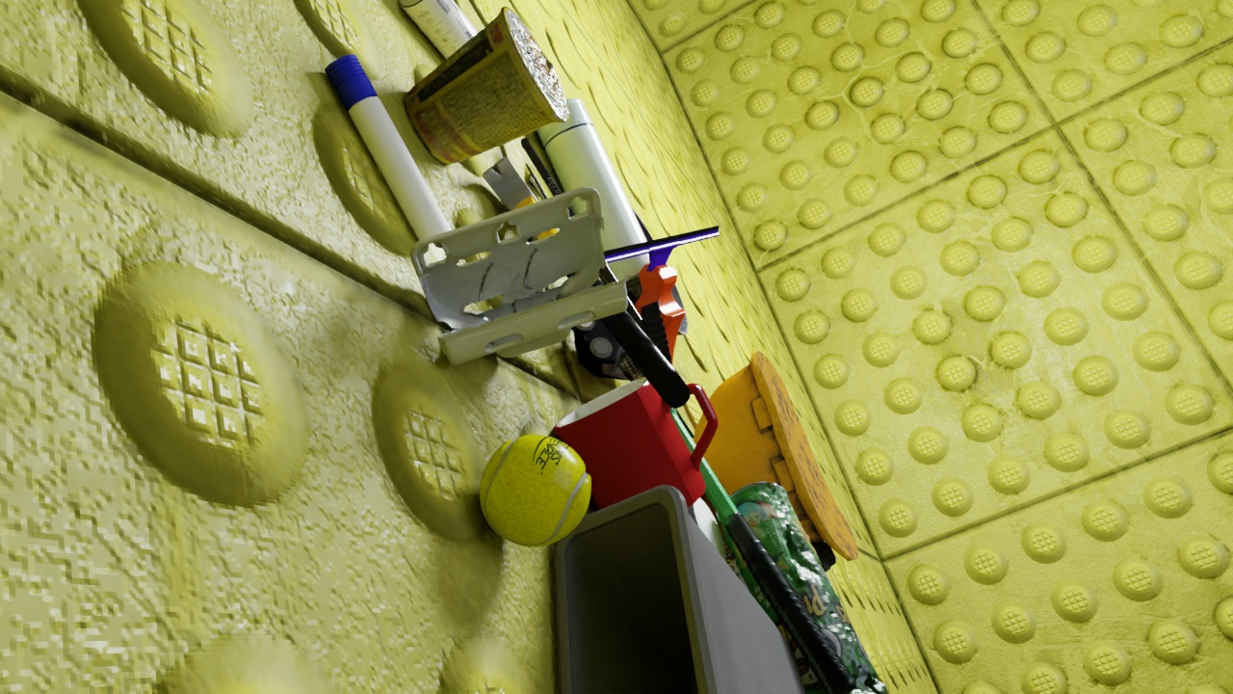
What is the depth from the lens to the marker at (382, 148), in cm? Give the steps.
Opposite edges: (337, 58), (436, 234)
True size across the line of sight ~ 13.8 cm
Apparent size = sqrt((436 - 337)**2 + (234 - 58)**2) = 202 px
Focal length ~ 880 px
Depth = focal length * true size / apparent size = 880 * 13.8 / 202 = 60.1 cm
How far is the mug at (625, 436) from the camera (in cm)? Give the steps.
Opposite edges: (553, 430), (716, 430)
True size across the line of sight ~ 12.7 cm
Apparent size = 716 - 553 = 163 px
Depth = focal length * true size / apparent size = 880 * 12.7 / 163 = 68.6 cm
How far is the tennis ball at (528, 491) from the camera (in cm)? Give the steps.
Opposite edges: (478, 492), (591, 491)
True size across the line of sight ~ 6.7 cm
Apparent size = sqrt((591 - 478)**2 + (492 - 491)**2) = 113 px
Depth = focal length * true size / apparent size = 880 * 6.7 / 113 = 52.2 cm
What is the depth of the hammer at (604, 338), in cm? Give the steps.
Opposite edges: (495, 163), (679, 407)
True size across the line of sight ~ 24.3 cm
Apparent size = sqrt((679 - 495)**2 + (407 - 163)**2) = 306 px
Depth = focal length * true size / apparent size = 880 * 24.3 / 306 = 69.9 cm
